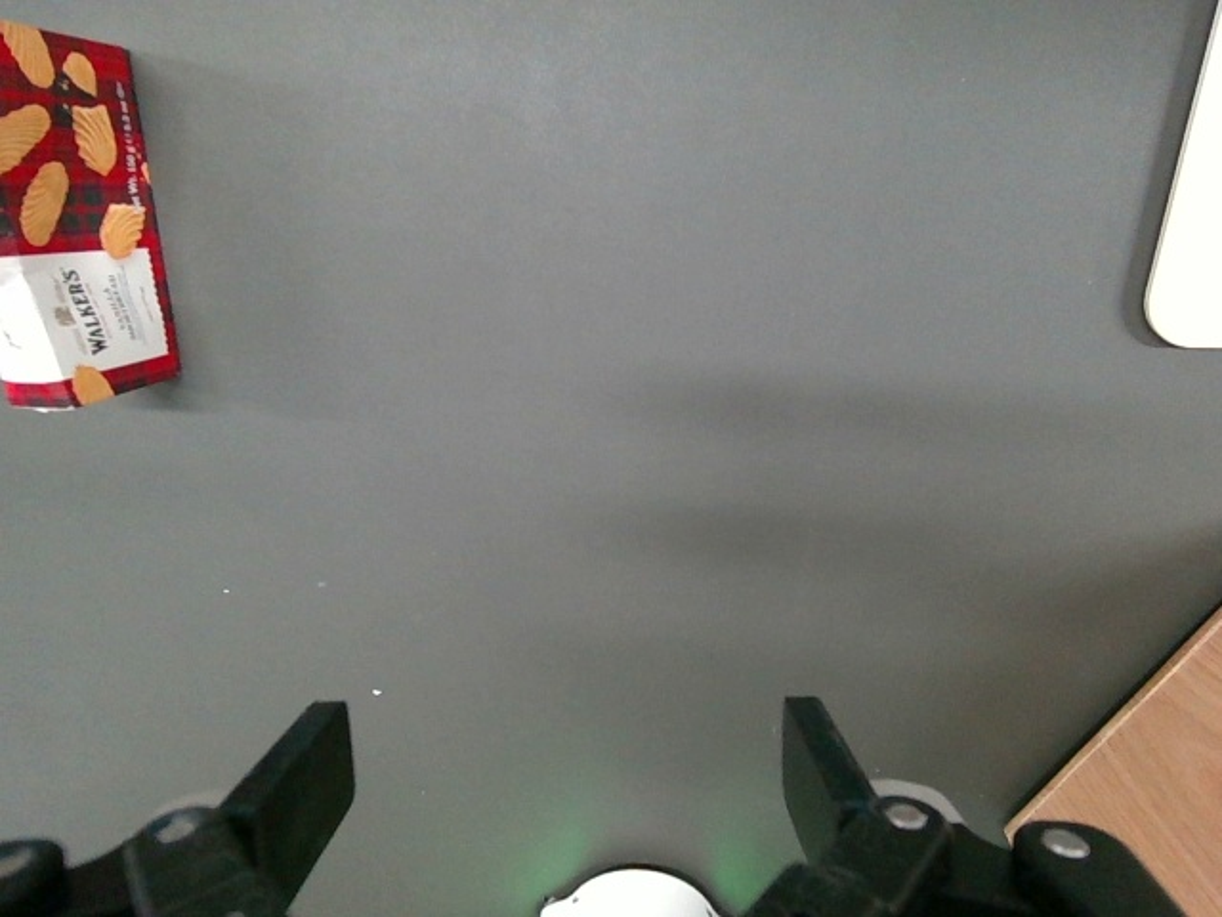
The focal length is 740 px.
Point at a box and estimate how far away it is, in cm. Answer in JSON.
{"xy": [81, 222], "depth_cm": 45.6}
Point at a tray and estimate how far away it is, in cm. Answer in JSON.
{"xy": [1194, 251], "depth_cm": 46.0}
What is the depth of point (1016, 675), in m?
0.588
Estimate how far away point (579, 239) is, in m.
0.491
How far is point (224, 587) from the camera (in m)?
0.609
